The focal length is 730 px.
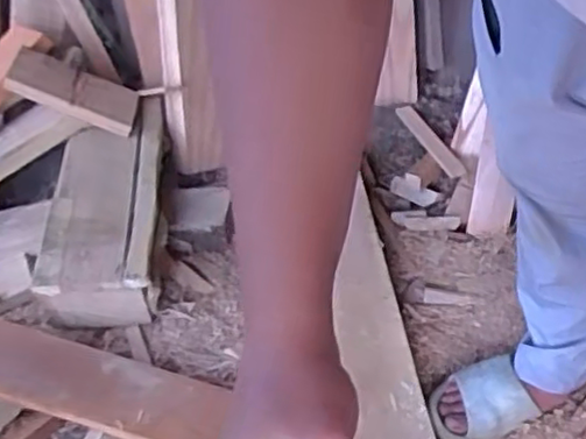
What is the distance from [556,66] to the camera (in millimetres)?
548

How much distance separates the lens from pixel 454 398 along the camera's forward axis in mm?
1067

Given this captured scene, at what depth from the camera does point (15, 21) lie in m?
1.569

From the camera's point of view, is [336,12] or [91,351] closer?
[336,12]

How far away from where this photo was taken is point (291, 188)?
0.399m

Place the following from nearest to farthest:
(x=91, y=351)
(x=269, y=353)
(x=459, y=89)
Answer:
(x=269, y=353) → (x=91, y=351) → (x=459, y=89)

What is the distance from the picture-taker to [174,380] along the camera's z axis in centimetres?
116.6

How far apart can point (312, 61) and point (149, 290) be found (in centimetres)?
90.3

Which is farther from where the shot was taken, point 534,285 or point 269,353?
point 534,285

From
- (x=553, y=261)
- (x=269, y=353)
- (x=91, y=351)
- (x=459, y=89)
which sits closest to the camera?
(x=269, y=353)

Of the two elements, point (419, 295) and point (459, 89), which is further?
point (459, 89)

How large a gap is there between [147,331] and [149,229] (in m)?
0.171

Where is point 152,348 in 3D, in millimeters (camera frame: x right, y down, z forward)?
(-214, 212, 1242)

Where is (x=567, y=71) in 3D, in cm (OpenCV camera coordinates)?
(21.4, -11.5, 54.3)

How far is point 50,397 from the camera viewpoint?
110.8 cm

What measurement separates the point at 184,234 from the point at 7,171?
1.201ft

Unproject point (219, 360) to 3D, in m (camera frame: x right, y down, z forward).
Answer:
(-0.107, 0.228, 1.205)

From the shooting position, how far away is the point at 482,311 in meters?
1.220

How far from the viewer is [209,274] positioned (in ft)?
4.422

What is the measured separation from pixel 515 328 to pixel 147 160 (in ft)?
2.394

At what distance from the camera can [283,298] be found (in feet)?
1.275

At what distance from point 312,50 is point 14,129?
1.221 meters

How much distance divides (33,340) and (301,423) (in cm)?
101.8
